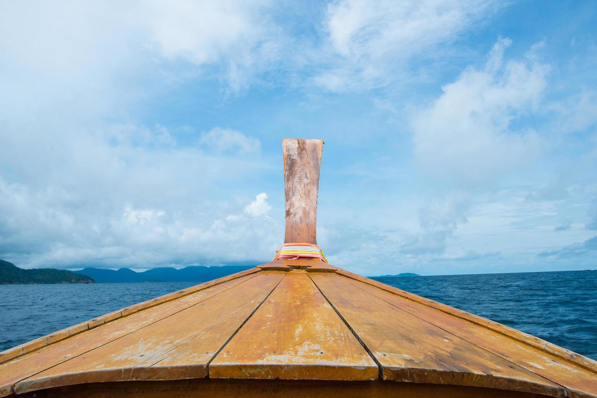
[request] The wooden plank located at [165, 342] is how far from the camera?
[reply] 192.2 cm
